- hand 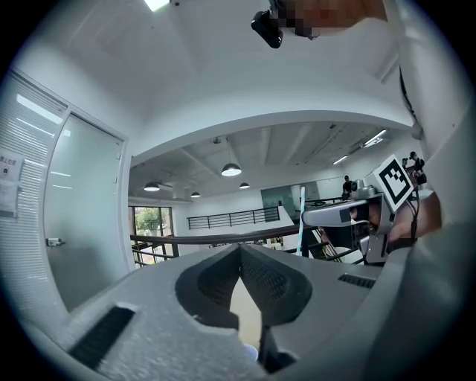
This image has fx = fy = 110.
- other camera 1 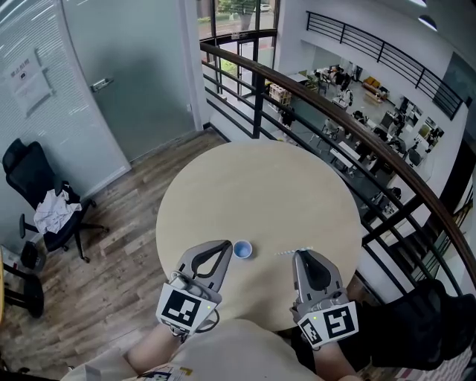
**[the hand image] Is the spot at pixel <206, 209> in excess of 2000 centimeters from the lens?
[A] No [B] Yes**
A

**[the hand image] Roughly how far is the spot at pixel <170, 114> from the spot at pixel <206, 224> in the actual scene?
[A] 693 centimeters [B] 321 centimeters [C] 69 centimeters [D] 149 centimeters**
A

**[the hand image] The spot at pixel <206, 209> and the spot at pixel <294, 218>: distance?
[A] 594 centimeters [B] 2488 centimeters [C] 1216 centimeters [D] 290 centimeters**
A

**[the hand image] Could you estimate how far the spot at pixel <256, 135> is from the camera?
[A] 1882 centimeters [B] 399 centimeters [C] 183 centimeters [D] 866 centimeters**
B

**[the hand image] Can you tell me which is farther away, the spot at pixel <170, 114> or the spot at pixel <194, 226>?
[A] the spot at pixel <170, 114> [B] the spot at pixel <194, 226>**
B

